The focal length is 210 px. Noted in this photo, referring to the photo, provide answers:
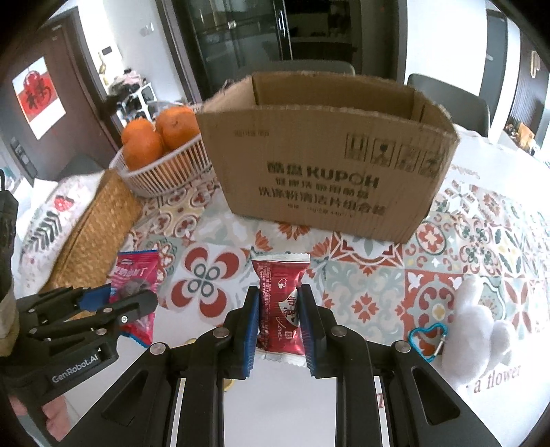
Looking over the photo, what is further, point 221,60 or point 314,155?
point 221,60

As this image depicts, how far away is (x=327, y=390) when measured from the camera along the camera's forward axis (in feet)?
0.52

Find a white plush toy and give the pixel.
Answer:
[481, 323]

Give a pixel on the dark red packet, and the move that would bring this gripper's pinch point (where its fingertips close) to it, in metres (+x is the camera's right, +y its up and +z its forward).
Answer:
[280,303], offset (0.000, 0.002, -0.021)

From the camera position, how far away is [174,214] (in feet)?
1.03

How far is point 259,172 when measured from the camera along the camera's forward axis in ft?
0.67

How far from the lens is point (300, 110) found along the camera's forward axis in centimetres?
13.6

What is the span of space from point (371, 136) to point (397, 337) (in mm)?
189

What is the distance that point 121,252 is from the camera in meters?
0.16

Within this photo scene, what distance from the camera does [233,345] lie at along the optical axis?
0.235ft

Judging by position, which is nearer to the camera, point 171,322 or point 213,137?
point 213,137

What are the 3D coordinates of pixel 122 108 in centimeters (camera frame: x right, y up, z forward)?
(-131.8, 109.0, 118.2)

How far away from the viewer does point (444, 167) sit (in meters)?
0.12

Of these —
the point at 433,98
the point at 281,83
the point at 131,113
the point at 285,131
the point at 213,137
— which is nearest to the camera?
the point at 285,131

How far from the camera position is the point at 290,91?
0.800 ft

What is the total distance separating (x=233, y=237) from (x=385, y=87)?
28.5cm

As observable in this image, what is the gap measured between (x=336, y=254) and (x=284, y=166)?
0.12 meters

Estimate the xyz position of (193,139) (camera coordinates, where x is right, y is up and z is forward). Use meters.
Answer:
(-0.135, 0.155, 0.293)

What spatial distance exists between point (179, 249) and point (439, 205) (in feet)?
1.28
